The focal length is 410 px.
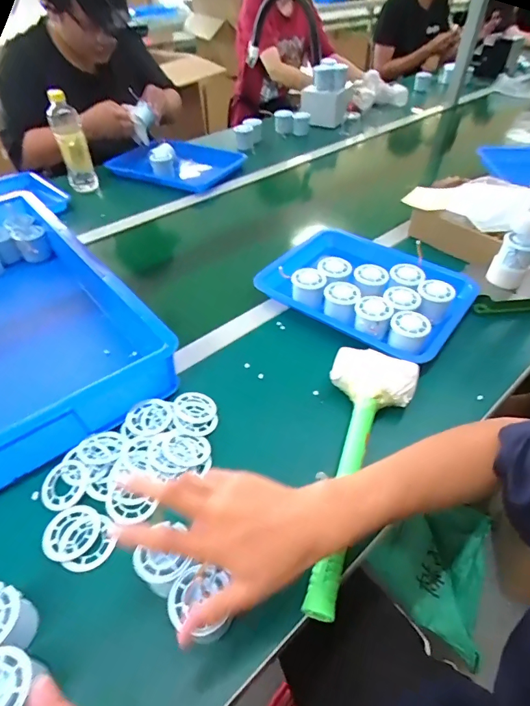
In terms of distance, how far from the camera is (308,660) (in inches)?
21.85

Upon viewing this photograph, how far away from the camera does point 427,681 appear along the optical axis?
511mm

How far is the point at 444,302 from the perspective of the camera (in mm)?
656

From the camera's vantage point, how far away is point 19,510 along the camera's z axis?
18.37 inches

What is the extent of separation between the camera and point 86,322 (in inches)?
28.29

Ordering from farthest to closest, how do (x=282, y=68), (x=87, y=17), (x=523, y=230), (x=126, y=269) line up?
1. (x=282, y=68)
2. (x=126, y=269)
3. (x=87, y=17)
4. (x=523, y=230)

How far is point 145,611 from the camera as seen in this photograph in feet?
1.378

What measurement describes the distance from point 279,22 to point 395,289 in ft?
4.191

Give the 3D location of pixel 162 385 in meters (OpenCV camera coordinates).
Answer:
(-0.143, 0.045, 0.571)

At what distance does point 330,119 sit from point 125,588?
1.376 metres

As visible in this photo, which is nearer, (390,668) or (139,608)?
(139,608)

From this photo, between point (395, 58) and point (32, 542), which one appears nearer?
point (32, 542)

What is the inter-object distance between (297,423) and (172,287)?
928 millimetres

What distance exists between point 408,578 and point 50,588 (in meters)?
0.833

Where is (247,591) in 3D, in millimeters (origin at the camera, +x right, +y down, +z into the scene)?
(-13, 182, 312)

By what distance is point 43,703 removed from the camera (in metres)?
0.257

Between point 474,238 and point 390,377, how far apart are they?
1.388ft

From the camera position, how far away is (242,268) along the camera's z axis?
4.741 ft

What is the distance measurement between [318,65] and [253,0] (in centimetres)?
37.6

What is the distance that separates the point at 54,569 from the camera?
1.377 feet

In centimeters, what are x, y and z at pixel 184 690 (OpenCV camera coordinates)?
(-7.7, 32.3, 39.2)

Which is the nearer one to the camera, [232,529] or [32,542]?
[232,529]

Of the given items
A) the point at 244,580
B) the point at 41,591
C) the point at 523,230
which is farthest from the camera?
the point at 523,230
